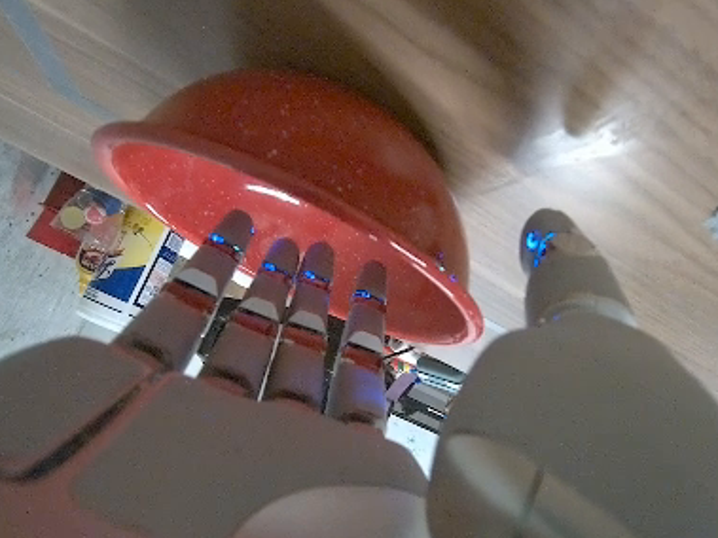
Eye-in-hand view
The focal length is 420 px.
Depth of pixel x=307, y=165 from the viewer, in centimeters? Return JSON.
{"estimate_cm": 11.1}

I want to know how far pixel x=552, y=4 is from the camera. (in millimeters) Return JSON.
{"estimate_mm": 98}

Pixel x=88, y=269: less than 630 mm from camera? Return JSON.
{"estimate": false}

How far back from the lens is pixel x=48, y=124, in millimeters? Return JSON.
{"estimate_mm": 348}

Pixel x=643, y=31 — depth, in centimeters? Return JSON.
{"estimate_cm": 9.4}

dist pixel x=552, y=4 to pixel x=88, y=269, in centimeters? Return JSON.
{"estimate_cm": 89.7}

